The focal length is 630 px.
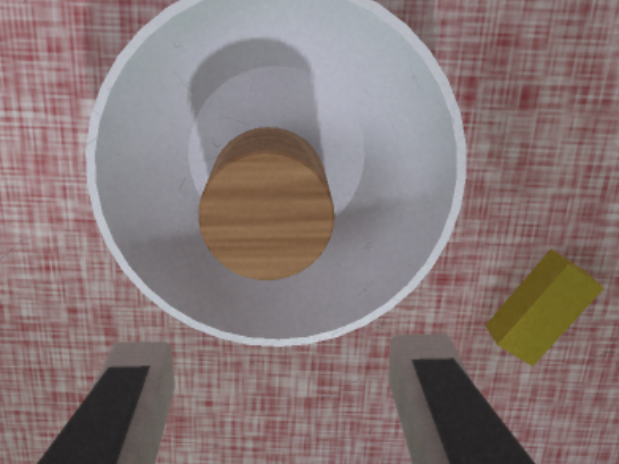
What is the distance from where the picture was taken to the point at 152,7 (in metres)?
0.22

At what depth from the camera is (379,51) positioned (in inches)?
8.26

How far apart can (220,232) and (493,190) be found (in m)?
0.11

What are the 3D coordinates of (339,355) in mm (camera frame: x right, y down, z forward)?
(13, 53, 271)

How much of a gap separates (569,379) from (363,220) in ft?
0.40

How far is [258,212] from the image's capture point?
0.20 m

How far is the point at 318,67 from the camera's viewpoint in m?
0.22

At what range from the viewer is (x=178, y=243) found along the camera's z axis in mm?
235

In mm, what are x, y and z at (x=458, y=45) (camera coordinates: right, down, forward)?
(53, -66, 230)

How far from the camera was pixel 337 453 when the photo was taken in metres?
0.29

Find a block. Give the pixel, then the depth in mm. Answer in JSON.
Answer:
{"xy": [543, 308], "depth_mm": 249}

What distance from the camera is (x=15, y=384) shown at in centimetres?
27.0

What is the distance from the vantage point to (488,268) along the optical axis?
0.26 meters

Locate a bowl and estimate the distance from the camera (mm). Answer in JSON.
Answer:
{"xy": [303, 87], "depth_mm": 229}

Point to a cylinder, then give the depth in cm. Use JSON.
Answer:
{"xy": [266, 205], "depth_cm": 20.0}
